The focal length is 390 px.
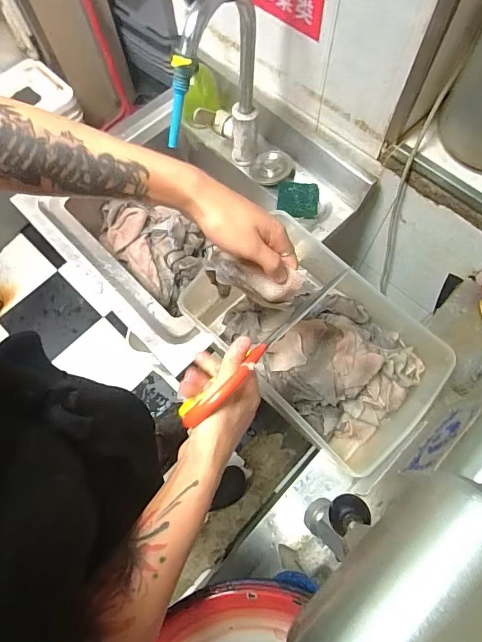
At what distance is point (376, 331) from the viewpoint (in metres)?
0.64

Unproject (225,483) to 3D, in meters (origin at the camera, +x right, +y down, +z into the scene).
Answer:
(-0.053, 0.564, 1.370)

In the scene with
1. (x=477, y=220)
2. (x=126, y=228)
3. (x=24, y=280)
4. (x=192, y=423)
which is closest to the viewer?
(x=192, y=423)

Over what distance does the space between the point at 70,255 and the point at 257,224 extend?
0.50 m

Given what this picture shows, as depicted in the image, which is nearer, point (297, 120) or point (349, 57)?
point (349, 57)

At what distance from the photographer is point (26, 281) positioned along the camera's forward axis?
5.414 feet

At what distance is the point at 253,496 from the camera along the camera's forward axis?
1.32 metres

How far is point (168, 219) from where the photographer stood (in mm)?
859

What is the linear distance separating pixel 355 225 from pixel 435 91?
27.5cm

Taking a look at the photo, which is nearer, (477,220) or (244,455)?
(477,220)

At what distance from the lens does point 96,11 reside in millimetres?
1605

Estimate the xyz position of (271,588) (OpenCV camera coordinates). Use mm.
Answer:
(30, 263, 387)

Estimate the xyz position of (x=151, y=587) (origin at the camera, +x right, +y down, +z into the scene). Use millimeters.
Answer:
(-70, 210, 310)

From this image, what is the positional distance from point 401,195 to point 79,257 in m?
0.60

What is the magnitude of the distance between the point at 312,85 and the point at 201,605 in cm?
77.1

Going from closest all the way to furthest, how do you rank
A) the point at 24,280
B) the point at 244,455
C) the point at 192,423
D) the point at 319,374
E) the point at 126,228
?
the point at 192,423
the point at 319,374
the point at 126,228
the point at 244,455
the point at 24,280

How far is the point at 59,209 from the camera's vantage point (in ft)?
2.54

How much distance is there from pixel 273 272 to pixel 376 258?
1.879ft

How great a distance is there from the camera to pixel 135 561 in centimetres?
32.2

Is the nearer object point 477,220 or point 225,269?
point 225,269

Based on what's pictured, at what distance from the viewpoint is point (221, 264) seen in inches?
16.50

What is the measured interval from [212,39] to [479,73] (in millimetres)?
501

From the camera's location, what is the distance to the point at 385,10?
20.40 inches
